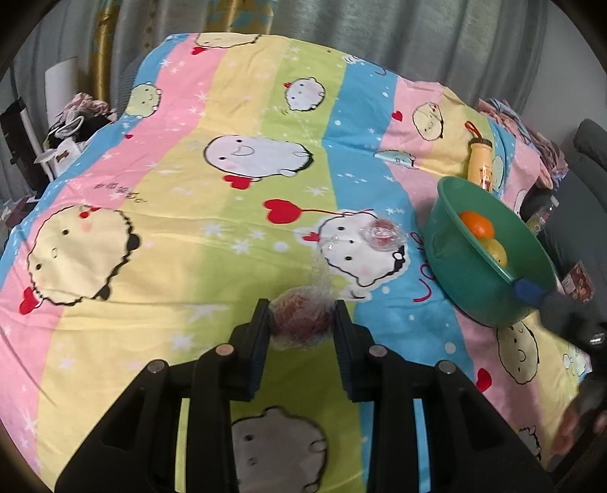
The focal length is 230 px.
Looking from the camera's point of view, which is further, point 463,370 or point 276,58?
point 276,58

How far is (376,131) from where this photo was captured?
42.2 cm

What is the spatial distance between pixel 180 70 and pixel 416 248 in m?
0.51

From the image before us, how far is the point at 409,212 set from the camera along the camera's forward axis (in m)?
0.29

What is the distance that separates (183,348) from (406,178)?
0.40 meters

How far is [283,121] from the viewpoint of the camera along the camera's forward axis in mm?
399

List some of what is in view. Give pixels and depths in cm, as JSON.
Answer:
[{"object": "plastic-wrapped red fruit", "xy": [299, 318], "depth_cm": 10.2}, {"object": "bed", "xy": [151, 227], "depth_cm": 18.6}]

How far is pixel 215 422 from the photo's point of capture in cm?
4.6

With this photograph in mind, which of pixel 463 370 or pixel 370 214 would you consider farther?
pixel 370 214

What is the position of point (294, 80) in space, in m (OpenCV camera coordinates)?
(-0.018, -0.318, 0.359)

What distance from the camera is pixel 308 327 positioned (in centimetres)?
10.2

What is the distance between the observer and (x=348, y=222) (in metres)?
0.25

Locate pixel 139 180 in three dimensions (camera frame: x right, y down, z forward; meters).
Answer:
(-0.207, -0.085, 0.228)

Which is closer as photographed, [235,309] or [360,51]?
[235,309]

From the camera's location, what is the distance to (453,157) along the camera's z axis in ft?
1.47

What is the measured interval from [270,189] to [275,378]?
20.6 cm

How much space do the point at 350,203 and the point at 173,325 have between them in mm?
233

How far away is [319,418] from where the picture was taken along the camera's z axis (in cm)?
11.6
